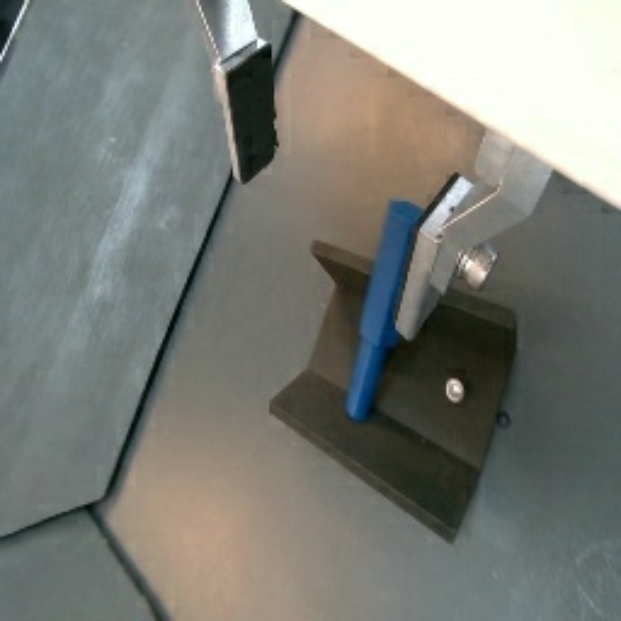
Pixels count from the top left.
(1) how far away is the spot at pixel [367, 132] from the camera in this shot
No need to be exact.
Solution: 30cm.
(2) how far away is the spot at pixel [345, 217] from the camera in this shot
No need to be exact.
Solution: 29cm.
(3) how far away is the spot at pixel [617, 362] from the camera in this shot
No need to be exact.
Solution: 19cm.
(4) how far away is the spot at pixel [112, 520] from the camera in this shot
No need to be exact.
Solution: 33cm.
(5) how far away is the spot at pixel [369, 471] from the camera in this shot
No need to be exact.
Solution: 20cm.
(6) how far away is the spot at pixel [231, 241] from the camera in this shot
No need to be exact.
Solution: 35cm.
